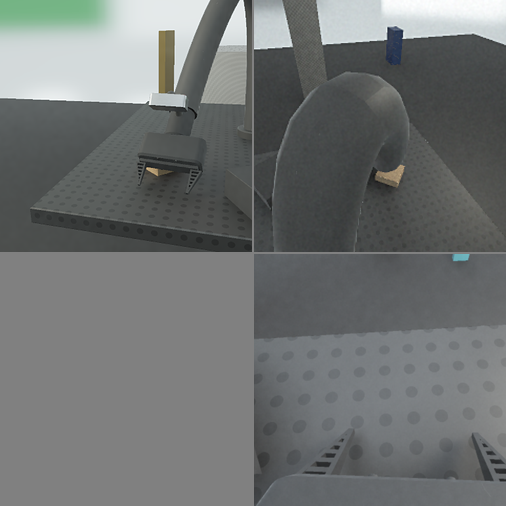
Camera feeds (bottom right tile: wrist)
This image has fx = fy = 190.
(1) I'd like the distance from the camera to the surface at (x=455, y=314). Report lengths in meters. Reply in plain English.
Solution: The surface at (x=455, y=314) lies at roughly 1.3 m from the camera.
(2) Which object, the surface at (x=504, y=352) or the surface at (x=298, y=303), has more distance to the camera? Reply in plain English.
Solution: For the surface at (x=504, y=352) versus the surface at (x=298, y=303), the deeper object is the surface at (x=298, y=303).
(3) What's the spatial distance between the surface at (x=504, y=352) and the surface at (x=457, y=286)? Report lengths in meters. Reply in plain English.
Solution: The surface at (x=504, y=352) and the surface at (x=457, y=286) sit about 1.5 m from each other.
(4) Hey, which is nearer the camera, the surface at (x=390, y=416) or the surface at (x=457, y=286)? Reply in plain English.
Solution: Between the surface at (x=390, y=416) and the surface at (x=457, y=286), the one that comes first in depth is the surface at (x=390, y=416).
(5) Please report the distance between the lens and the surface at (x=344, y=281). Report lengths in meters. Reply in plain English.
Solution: The image puts the surface at (x=344, y=281) at a depth of 1.6 m.
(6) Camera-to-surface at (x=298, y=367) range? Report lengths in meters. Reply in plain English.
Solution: The distance from the camera to the surface at (x=298, y=367) is 0.2 m.
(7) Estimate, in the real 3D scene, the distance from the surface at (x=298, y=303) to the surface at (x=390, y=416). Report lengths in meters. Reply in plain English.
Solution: Taking depth into account, the surface at (x=298, y=303) and the surface at (x=390, y=416) are 1.6 m apart.
